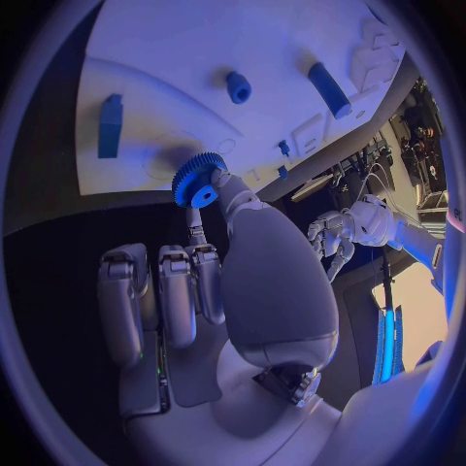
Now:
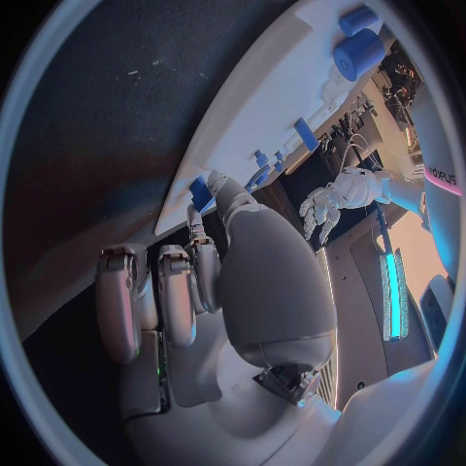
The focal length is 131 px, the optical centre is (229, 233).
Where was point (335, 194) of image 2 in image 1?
[351, 223]
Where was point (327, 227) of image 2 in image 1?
[338, 262]
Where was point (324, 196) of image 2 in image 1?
[338, 222]
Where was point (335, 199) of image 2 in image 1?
[350, 229]
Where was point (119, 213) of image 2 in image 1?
moved
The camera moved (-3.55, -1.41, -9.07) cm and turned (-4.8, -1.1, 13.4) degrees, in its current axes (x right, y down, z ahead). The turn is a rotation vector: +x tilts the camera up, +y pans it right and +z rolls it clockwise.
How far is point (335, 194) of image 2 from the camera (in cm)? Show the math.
Same point in image 1: (351, 223)
Lens distortion: too large to triangulate
Depth by eye ≈ 31.3 cm
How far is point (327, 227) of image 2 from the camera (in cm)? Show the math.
Same point in image 1: (338, 262)
Lens distortion: too large to triangulate
Depth by eye ≈ 31.5 cm
